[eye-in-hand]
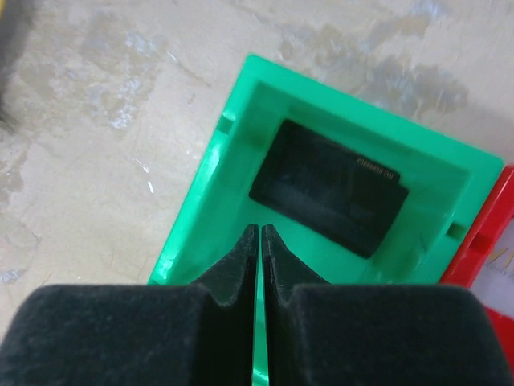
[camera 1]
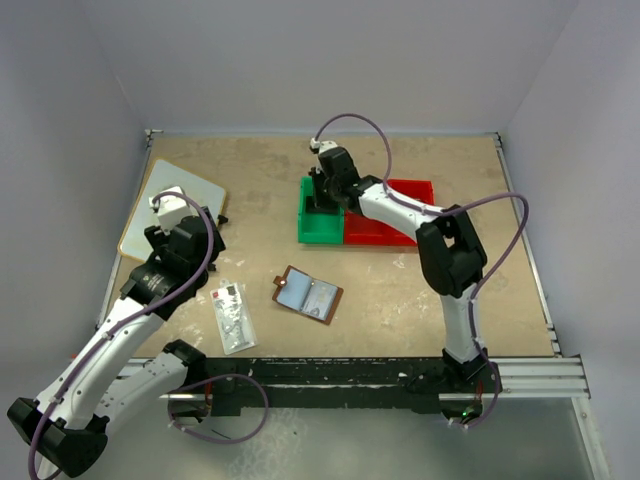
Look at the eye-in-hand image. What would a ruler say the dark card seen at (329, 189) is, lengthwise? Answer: 9 cm
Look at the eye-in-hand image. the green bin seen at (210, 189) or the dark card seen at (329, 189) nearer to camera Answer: the green bin
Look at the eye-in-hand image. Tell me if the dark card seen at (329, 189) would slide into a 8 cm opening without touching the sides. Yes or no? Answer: yes
